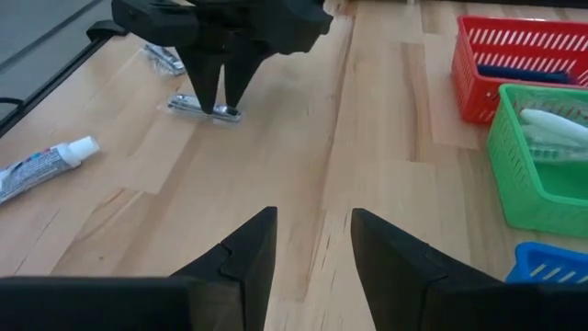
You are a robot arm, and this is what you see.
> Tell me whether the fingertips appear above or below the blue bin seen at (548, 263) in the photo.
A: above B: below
A
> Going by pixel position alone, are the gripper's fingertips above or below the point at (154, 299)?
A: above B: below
A
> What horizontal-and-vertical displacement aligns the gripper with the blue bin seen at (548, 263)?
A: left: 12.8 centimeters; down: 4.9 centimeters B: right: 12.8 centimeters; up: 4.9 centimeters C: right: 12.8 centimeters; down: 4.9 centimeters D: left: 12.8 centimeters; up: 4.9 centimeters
C
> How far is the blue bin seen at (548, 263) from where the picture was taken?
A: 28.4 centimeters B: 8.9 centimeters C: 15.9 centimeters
C
